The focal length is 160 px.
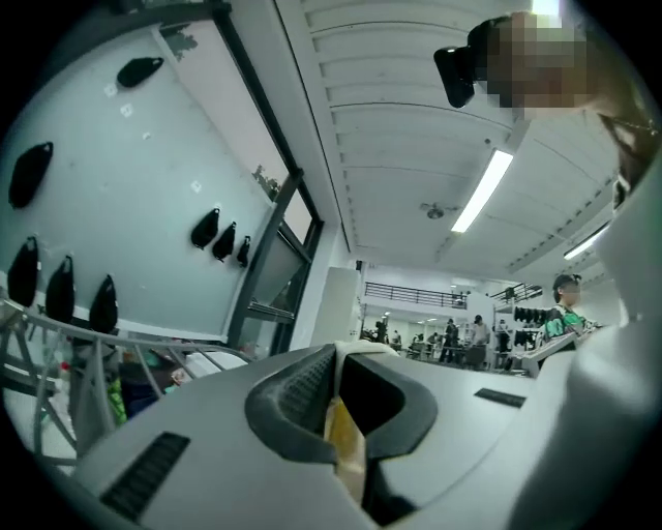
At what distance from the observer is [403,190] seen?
1871 mm

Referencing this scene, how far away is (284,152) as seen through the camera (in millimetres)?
1349

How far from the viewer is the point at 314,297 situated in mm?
1970

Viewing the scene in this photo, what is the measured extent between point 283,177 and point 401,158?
51.89 inches

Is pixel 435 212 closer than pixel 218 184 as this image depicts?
No

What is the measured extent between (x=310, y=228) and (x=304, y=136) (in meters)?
1.313

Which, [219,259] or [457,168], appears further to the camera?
[457,168]

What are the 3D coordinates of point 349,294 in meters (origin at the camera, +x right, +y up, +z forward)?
(0.183, -0.332, 1.894)

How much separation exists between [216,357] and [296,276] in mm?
1616

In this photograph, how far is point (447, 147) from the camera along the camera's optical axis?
1.157 meters

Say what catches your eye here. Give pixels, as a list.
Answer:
- cream cloth (342, 440)

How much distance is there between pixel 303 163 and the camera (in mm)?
1504

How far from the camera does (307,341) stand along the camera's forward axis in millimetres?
1761

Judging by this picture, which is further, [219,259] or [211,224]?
[219,259]

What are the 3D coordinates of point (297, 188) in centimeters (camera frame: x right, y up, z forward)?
(-45.7, 97.9, 180.3)

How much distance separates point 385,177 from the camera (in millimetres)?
1763

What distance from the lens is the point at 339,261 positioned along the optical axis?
2725 mm

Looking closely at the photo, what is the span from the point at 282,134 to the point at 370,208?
161.3 centimetres
